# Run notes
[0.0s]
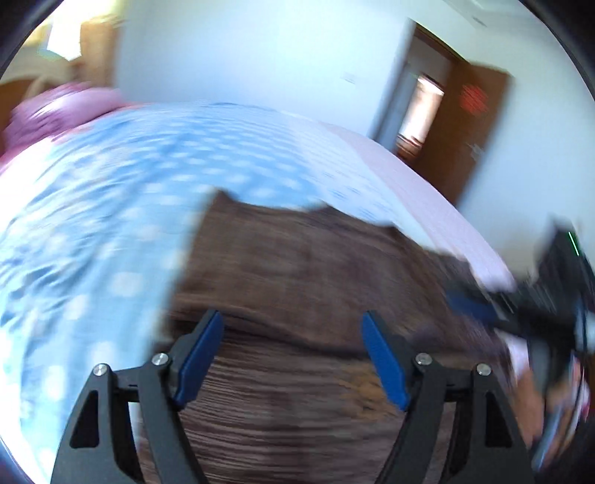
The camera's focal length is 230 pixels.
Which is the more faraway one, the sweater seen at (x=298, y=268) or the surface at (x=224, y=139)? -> the surface at (x=224, y=139)
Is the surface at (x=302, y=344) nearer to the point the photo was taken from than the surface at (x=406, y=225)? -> yes
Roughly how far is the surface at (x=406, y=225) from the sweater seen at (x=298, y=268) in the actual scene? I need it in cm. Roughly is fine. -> 28 cm
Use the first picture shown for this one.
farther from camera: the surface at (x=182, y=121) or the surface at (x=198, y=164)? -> the surface at (x=182, y=121)
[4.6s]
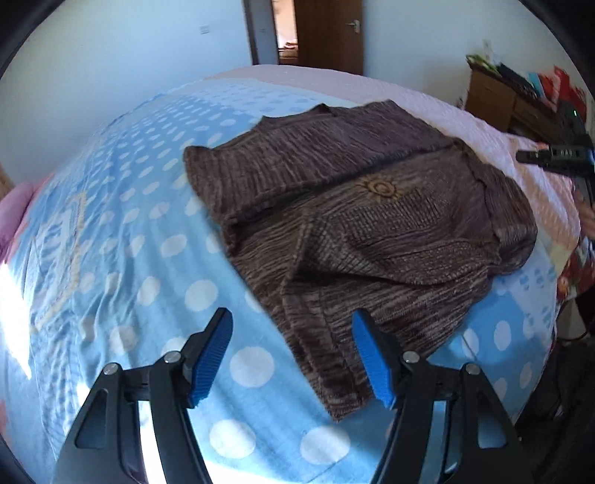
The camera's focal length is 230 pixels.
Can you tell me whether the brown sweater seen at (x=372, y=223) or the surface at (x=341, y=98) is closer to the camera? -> the brown sweater seen at (x=372, y=223)
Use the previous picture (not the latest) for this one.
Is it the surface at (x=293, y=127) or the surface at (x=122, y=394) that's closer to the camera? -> the surface at (x=122, y=394)
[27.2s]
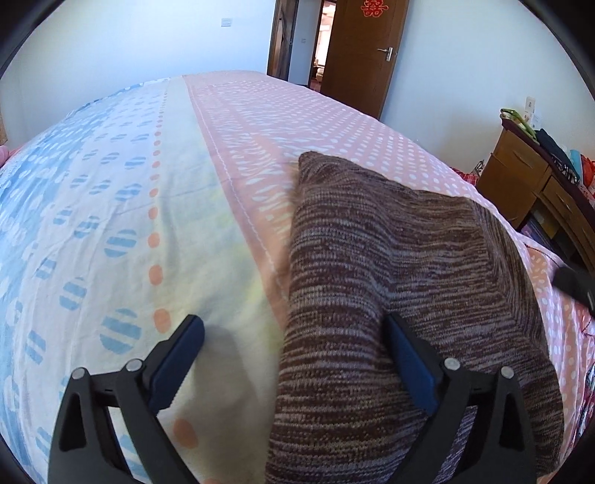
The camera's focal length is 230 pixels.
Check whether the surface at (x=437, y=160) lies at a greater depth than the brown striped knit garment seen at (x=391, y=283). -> yes
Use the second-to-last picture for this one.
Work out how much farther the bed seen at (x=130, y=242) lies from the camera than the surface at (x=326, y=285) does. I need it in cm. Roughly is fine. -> 6 cm
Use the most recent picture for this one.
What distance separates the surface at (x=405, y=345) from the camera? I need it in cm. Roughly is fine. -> 8 cm
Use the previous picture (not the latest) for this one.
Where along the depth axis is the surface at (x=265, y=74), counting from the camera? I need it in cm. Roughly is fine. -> 71 cm
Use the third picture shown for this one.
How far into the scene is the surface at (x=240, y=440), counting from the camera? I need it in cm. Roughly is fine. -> 7 cm
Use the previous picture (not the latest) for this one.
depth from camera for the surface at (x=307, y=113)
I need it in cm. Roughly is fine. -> 37 cm
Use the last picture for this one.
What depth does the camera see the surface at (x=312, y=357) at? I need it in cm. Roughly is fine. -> 7 cm
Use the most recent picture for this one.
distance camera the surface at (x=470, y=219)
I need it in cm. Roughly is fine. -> 14 cm
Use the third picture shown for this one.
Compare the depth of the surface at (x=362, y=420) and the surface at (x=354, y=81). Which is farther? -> the surface at (x=354, y=81)
